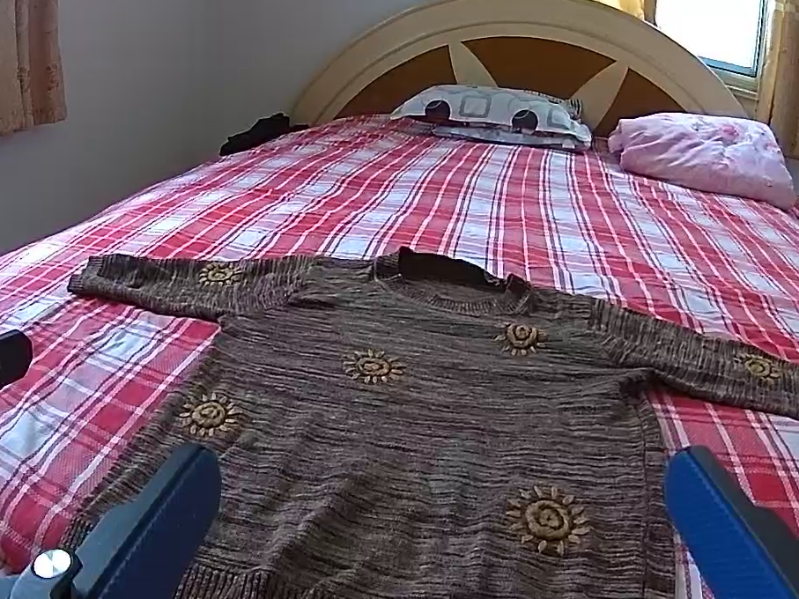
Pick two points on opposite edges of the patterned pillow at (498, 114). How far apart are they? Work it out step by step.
True span ~ 57.8 cm
Edges: (401, 105), (580, 122)
Span in pixels = sqrt((580 - 401)**2 + (122 - 105)**2) = 180 px
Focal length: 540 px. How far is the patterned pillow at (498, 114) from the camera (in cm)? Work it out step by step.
Depth = focal length * true span / span in pixels = 540 * 57.8 / 180 = 173.4 cm
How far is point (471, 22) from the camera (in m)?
1.85
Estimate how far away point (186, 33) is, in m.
1.95
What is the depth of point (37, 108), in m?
1.23
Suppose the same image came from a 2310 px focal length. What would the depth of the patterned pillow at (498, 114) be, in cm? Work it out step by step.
Depth = focal length * true span / span in pixels = 2310 * 57.8 / 180 = 741.8 cm
